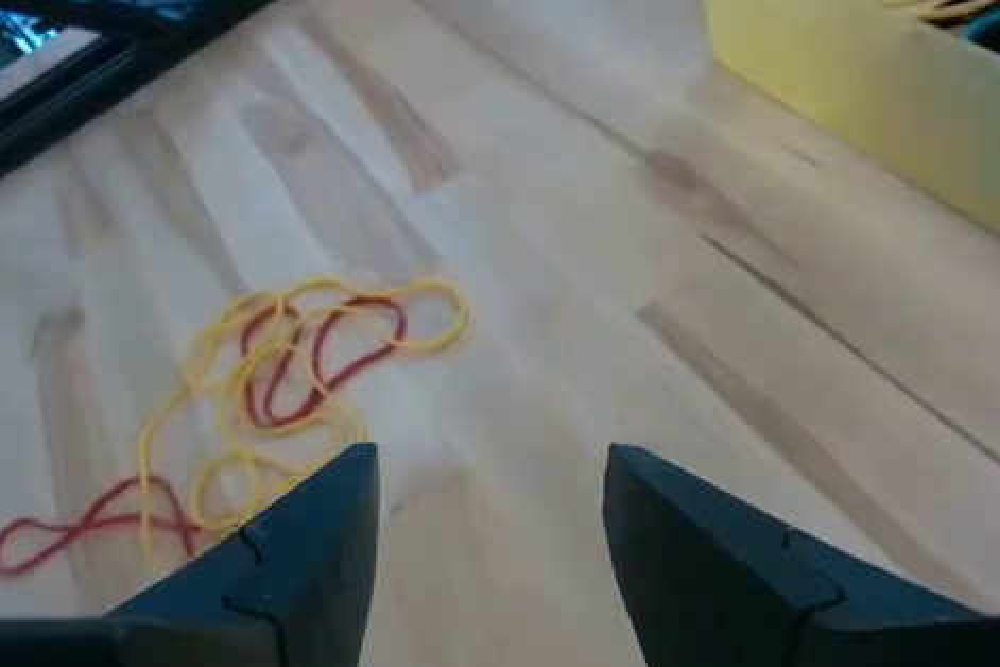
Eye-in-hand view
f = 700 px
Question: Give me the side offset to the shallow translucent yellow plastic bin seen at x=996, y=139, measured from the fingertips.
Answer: 6.5in to the right

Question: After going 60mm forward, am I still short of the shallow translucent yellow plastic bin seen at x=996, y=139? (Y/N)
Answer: Y

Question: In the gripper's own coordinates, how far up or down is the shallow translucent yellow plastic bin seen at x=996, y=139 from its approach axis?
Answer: 1.8in up

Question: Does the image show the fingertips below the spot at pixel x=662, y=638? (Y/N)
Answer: N

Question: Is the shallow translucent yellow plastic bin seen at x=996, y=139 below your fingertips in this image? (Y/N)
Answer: N

